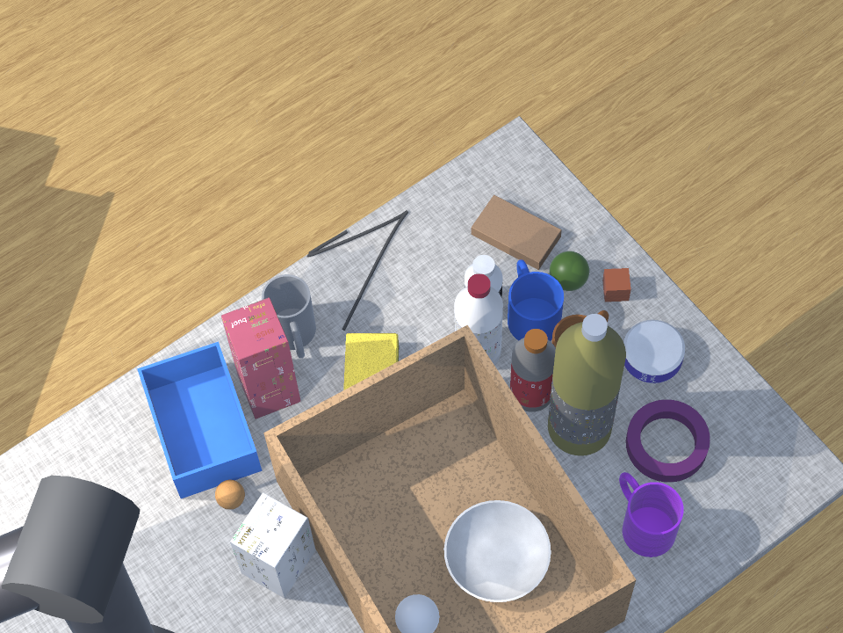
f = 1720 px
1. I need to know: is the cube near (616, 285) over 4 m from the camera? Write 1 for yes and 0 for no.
0
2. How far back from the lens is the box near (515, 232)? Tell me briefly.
Depth: 2.47 m.
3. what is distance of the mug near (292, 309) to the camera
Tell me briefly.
Somewhere near 2.45 m.
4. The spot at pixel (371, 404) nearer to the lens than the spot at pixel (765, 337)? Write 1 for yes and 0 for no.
1
